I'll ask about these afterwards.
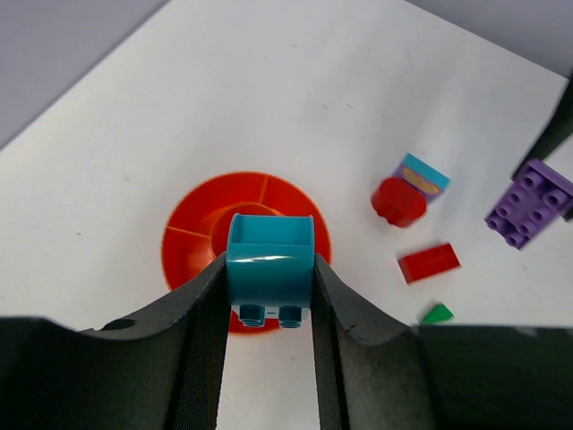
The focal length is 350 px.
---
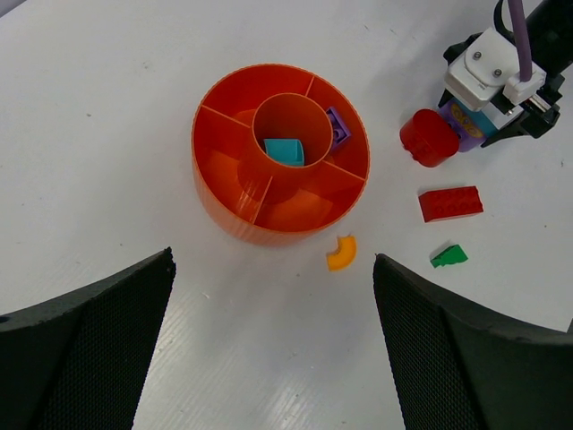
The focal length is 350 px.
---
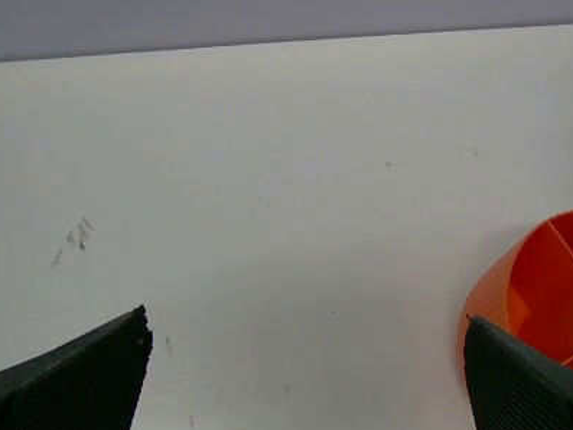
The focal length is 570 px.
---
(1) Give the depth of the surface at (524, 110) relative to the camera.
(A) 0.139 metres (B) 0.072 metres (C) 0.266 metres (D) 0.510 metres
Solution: D
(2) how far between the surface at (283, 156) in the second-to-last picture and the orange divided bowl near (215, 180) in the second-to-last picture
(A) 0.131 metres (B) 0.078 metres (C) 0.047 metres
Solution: B
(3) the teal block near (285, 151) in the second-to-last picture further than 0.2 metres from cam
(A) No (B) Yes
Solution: B
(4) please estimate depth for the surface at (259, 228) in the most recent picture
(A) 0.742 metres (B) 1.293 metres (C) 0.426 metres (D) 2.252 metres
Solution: C
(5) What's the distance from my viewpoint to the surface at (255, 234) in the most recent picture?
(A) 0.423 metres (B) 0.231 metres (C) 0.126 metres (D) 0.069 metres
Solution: A
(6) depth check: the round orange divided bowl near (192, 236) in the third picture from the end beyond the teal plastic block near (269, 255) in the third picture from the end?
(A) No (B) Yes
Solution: B
